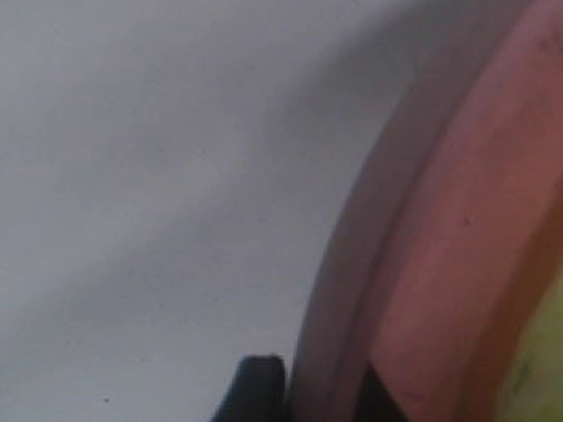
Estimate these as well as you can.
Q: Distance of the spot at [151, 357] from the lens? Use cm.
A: 25.4 cm
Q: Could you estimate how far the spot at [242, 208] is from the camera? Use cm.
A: 25.3 cm
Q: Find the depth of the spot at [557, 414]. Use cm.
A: 12.1 cm
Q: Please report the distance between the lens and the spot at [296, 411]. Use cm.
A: 10.1 cm
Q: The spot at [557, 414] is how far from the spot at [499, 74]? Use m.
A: 0.060 m
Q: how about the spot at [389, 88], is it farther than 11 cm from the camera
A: yes
